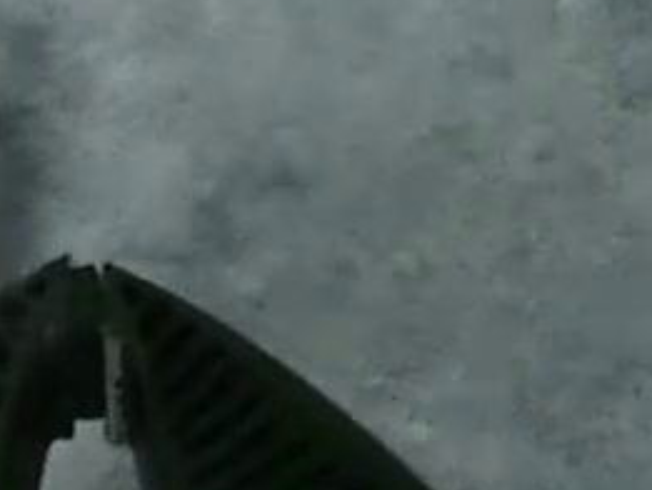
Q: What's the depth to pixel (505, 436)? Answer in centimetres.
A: 17.2 cm
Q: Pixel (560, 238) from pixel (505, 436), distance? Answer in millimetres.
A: 30 mm
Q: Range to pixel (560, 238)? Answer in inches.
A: 6.8 in
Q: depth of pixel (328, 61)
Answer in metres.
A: 0.156 m
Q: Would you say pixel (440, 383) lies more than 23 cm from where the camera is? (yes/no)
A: no
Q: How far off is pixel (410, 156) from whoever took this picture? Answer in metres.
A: 0.162 m
